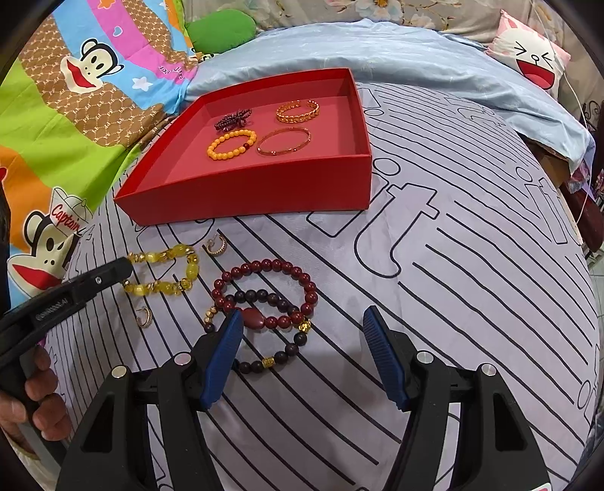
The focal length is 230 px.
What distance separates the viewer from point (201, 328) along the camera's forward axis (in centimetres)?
14.7

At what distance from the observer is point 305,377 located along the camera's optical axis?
4.77 inches

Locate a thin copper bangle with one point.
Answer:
[284, 142]

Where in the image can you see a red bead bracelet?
[264, 291]

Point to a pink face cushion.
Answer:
[532, 57]

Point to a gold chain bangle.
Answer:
(298, 110)

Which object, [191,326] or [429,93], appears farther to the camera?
[429,93]

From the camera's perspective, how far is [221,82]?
403 millimetres

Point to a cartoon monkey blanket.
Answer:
(76, 94)

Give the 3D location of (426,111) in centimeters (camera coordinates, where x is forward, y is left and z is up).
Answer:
(23.9, -16.6, 19.2)

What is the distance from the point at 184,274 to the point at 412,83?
505 millimetres

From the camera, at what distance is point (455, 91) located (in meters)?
0.316

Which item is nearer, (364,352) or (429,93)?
(364,352)

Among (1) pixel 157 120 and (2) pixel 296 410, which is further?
(1) pixel 157 120

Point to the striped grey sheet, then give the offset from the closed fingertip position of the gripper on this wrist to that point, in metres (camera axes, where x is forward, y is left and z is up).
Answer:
(453, 264), offset (0.006, -0.101, 0.029)

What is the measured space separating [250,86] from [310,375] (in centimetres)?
36.7

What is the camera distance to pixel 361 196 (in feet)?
0.504

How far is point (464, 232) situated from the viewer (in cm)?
14.5

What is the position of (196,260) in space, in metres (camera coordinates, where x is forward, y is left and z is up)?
(0.176, 0.087, -0.005)

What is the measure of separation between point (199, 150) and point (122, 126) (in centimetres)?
31.2

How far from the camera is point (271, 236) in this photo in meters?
0.174

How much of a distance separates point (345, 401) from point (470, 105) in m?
0.431

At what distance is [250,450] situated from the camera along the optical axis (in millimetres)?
100
